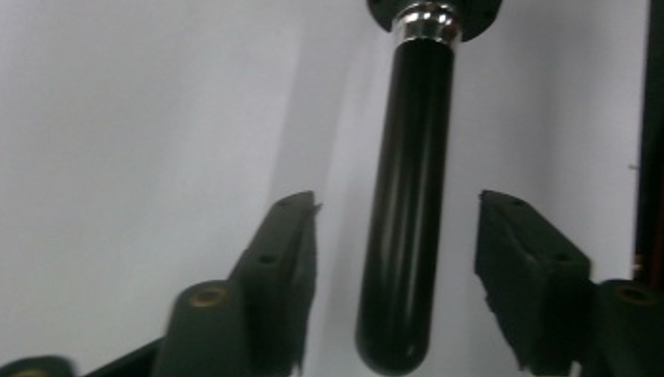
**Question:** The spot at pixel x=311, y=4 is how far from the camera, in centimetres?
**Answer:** 17.6 centimetres

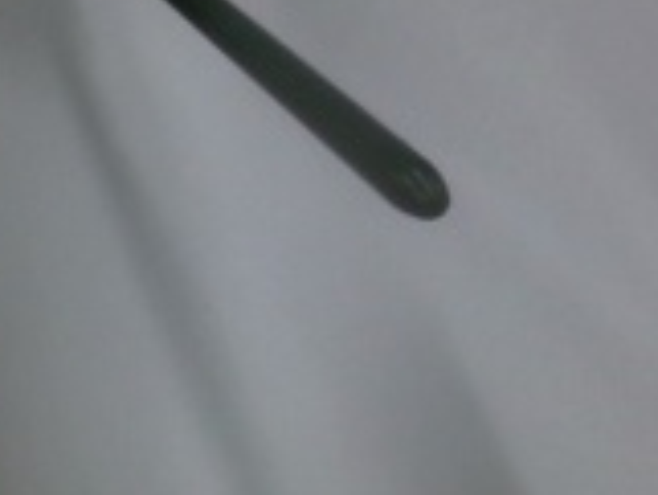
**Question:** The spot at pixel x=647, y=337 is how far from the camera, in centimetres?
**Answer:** 18.0 centimetres

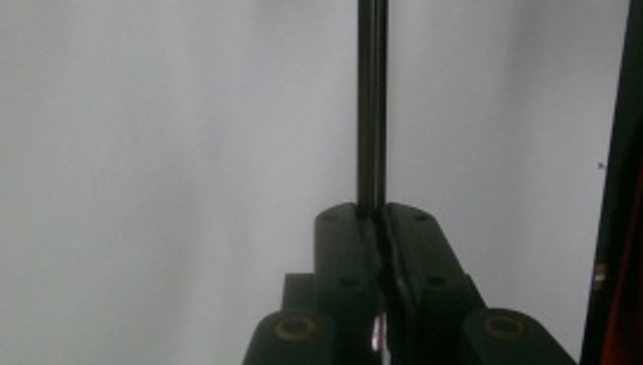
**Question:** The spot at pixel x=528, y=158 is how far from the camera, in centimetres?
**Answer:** 18.2 centimetres

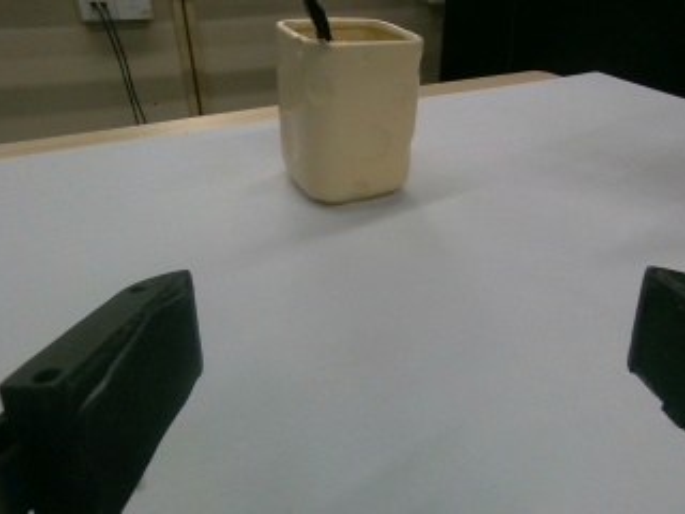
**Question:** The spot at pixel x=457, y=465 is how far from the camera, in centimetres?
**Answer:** 17.6 centimetres

